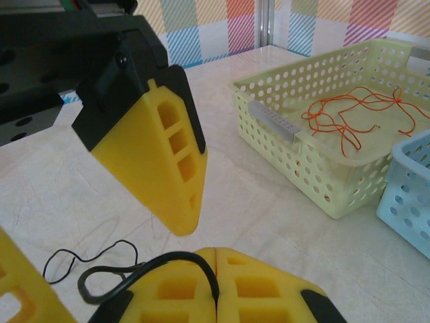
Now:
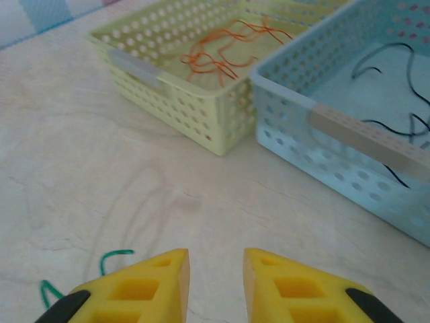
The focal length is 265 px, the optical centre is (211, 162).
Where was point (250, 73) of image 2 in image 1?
[393, 149]
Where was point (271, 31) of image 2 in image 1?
[399, 103]
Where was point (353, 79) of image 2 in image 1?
out of view
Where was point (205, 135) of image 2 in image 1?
[325, 195]
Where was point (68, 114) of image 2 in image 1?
hidden
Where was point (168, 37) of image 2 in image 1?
[293, 93]
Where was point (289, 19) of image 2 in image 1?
[421, 93]
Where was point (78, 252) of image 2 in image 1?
hidden
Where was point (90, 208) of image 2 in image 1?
[203, 235]
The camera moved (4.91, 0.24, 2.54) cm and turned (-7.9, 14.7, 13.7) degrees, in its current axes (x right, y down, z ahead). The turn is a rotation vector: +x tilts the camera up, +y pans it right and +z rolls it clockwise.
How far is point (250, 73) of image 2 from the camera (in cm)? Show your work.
Same point in image 1: (393, 149)
Lens distortion: small
Corrected for the turn = (393, 149) rotated by (7.9, -14.7, -13.7) degrees = (299, 85)
Disparity in x = 299 - 250 = 49 px
Pixels from centre = 299 - 211 = 88 px
Depth = (focal length * move right - pixels from centre * move ahead) / disparity = (265 * 4.91 - 88 * 2.54) / 49 = (1301.15 - 223.52) / 49 = 1077.63 / 49 = 22.0 cm
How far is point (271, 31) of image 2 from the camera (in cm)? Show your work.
Same point in image 1: (399, 103)
Lens distortion: small
Corrected for the turn = (399, 103) rotated by (7.9, -14.7, -13.7) degrees = (297, 41)
Disparity in x = 297 - 271 = 26 px
Pixels from centre = 297 - 211 = 86 px
Depth = (focal length * move right - pixels from centre * move ahead) / disparity = (265 * 4.91 - 86 * 2.54) / 26 = (1301.15 - 218.44) / 26 = 1082.71 / 26 = 41.6 cm
